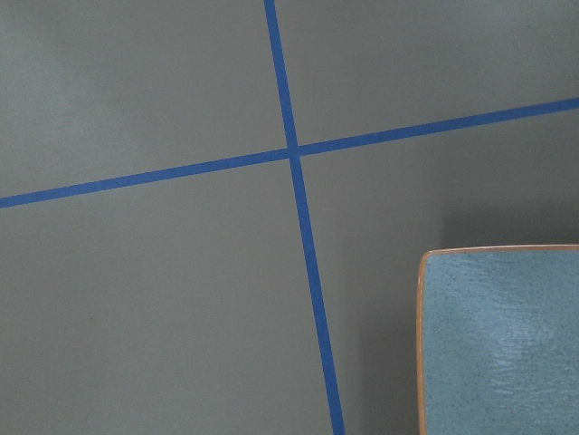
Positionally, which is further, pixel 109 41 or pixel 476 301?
pixel 109 41

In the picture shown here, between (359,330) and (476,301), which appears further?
(359,330)

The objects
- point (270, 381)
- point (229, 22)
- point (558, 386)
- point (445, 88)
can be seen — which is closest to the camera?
point (558, 386)

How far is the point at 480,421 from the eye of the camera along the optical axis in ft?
0.990

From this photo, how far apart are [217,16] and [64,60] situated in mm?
162

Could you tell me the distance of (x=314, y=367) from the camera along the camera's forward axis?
367 millimetres

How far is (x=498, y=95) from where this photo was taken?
0.388 metres

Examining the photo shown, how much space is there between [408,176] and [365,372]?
17.8 centimetres

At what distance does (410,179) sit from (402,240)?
5.6 centimetres

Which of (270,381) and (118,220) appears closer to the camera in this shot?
(270,381)

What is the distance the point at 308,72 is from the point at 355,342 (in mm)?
255

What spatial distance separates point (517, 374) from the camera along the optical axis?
305 mm

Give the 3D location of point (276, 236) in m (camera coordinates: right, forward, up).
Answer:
(-0.012, 0.385, -0.015)

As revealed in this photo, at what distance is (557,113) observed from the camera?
0.381m

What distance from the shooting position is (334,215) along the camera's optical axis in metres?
0.384

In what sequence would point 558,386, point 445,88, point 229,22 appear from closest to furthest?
point 558,386
point 445,88
point 229,22

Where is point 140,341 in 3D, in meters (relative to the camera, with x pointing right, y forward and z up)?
(-0.135, 0.382, -0.111)

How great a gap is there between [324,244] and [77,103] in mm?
282

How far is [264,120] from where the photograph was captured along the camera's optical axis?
40.1 centimetres

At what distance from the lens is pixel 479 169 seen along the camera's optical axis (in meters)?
0.380

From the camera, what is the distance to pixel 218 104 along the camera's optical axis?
0.407 meters

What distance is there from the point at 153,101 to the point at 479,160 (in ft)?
1.030

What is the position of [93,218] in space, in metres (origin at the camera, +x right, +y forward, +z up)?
(-0.187, 0.401, 0.000)
